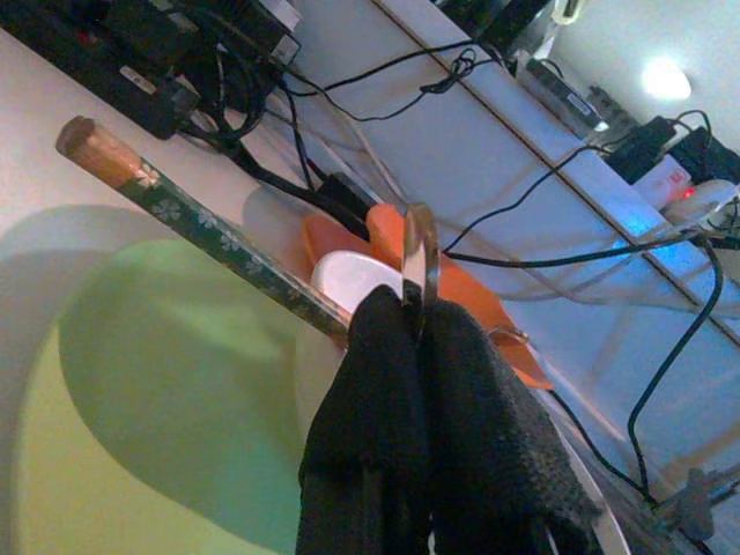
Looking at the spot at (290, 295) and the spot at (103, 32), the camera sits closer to the spot at (290, 295).
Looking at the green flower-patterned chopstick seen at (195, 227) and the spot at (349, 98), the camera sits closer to the green flower-patterned chopstick seen at (195, 227).
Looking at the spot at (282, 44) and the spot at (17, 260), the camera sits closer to the spot at (17, 260).
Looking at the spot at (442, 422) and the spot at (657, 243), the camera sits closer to the spot at (442, 422).
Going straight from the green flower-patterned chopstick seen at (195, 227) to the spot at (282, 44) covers 48.8 centimeters.
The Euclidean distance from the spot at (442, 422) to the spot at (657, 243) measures 51.6 centimeters.
